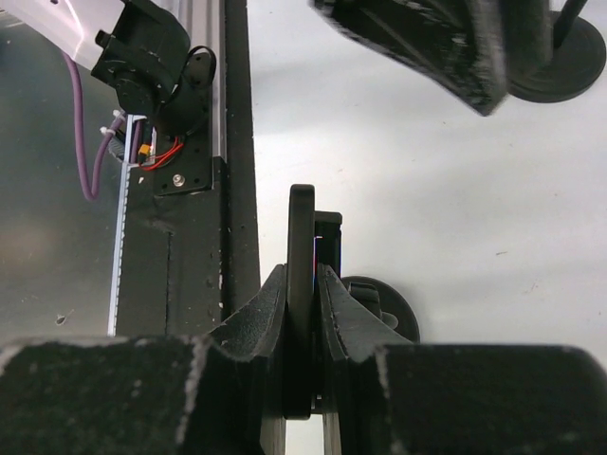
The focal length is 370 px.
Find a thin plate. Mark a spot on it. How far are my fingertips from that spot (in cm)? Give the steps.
Where the fingertips would meet: at (304, 272), depth: about 14.9 cm
Thin plate: at (302, 228), depth: about 11.6 cm
Forward = object depth - fingertip depth = 11.6 - 14.9 = -3.3 cm
Right of the fingertips: about -0.1 cm
Down from the fingertips: about -1.7 cm
Distance = sqrt(forward^2 + right^2 + down^2) = sqrt((-3.3)^2 + (-0.1)^2 + (-1.7)^2) = 3.7 cm
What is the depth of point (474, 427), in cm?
3.0
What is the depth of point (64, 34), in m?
0.308
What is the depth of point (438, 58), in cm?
14.5
